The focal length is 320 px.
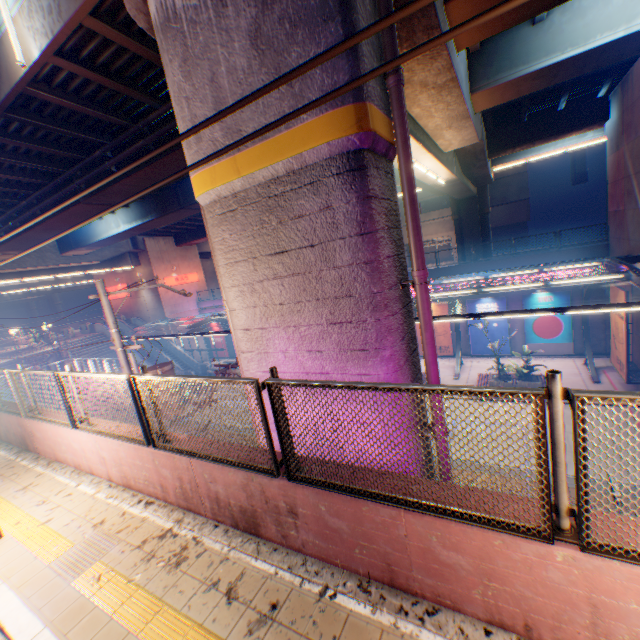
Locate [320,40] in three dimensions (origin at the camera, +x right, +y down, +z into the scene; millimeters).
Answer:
(6, -3306, 3785)

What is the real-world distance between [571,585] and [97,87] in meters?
14.1

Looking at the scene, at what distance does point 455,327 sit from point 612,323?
8634 millimetres

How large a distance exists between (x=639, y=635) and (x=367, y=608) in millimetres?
2065

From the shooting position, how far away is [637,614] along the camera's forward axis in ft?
7.18

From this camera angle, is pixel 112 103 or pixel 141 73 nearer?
pixel 141 73

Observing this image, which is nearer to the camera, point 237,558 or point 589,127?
point 237,558

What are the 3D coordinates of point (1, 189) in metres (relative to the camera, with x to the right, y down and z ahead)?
(-14.65, -6.00, 14.72)

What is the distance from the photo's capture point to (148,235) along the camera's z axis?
3525cm

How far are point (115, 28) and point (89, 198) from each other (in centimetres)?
868

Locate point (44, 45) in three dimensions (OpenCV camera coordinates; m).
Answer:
(-6.46, -6.43, 7.50)

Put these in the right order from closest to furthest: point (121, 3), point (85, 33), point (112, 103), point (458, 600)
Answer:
point (458, 600) < point (121, 3) < point (85, 33) < point (112, 103)

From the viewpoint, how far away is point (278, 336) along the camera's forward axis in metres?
5.31

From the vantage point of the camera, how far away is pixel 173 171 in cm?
1272

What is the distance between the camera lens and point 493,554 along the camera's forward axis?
2.60 metres

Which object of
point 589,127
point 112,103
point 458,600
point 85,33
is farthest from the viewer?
point 589,127

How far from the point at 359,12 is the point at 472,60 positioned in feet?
31.9

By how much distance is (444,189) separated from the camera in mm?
21312

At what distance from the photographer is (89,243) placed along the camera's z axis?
81.8ft

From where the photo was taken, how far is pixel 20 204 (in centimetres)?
1738

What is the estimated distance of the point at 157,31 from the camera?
16.3 feet

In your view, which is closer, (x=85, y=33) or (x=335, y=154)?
(x=335, y=154)

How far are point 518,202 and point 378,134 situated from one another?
41.9m
